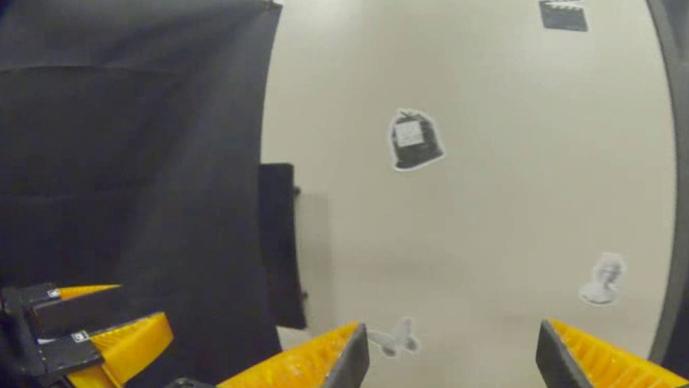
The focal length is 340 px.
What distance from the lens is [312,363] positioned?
0.395 feet

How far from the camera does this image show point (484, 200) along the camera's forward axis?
0.910 ft

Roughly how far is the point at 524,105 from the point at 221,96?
104.3 centimetres

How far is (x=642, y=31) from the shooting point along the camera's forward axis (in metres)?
0.198

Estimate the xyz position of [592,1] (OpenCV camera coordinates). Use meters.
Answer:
(0.232, -0.236, 0.219)

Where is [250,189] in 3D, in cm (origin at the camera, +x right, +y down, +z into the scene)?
(-33.8, -1.9, 116.1)

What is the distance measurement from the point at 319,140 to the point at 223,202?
0.849 meters

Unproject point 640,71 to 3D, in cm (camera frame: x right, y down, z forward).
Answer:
(26.9, -14.2, 20.4)

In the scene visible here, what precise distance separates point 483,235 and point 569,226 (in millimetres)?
81

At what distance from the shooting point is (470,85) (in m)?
0.279

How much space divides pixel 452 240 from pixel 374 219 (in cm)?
7.8

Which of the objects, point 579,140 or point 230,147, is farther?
point 230,147

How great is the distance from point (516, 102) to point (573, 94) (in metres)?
0.056

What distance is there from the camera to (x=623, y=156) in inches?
8.65

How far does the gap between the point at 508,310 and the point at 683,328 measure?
52.9 cm

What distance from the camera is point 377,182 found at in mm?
320

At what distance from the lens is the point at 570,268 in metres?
0.246

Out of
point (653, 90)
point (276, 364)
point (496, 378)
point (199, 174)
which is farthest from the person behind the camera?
point (199, 174)

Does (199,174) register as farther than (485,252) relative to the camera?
Yes

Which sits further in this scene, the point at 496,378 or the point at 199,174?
the point at 199,174

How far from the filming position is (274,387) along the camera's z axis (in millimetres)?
99

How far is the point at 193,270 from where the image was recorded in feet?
3.303

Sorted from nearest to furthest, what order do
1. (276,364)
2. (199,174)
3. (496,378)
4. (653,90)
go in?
(276,364), (653,90), (496,378), (199,174)
